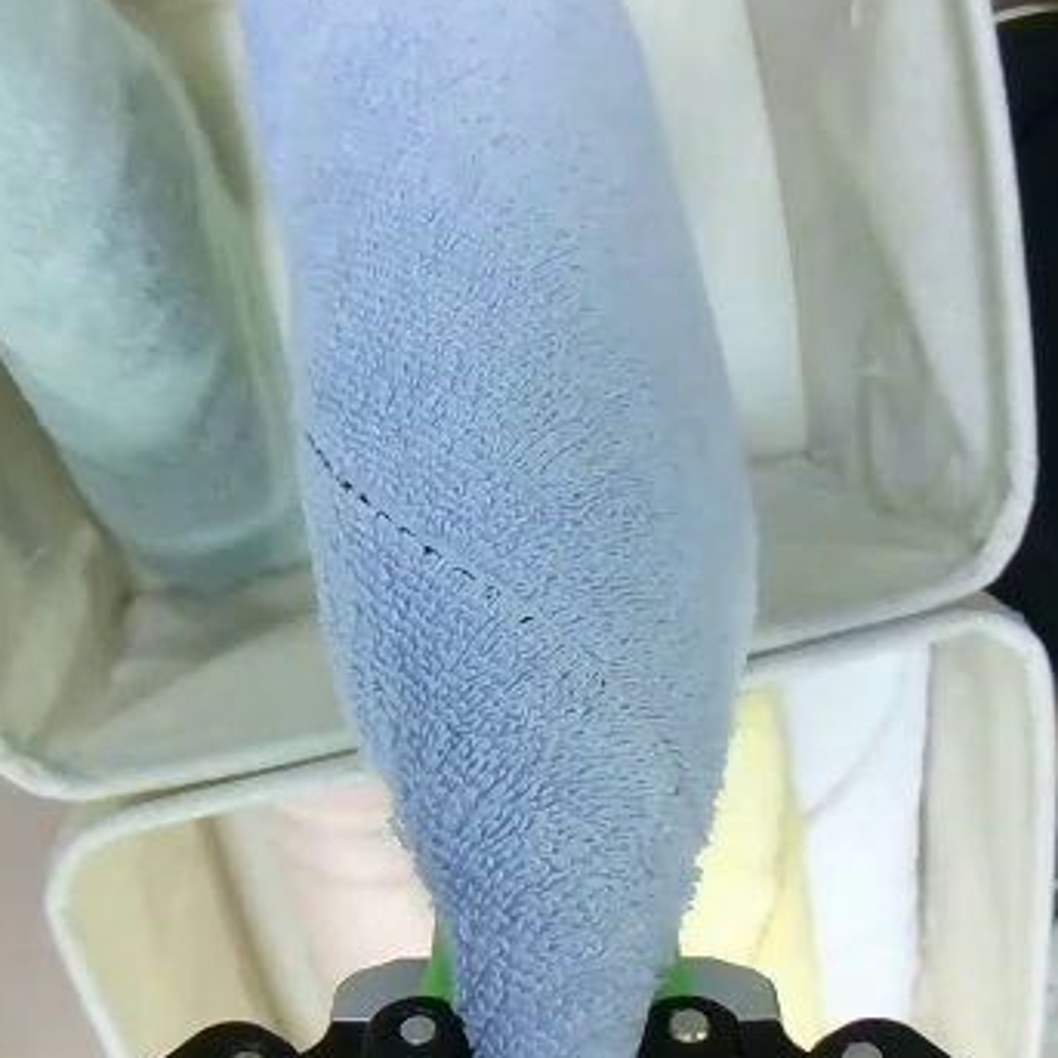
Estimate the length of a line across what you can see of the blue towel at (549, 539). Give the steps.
Actual size ≈ 4.9 cm
Endpoints: (318, 574), (748, 510)
Apparent size = √((748 - 318)² + (574 - 510)²) = 435 px
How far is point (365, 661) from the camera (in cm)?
11.5
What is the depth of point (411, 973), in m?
0.12
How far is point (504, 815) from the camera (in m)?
0.11
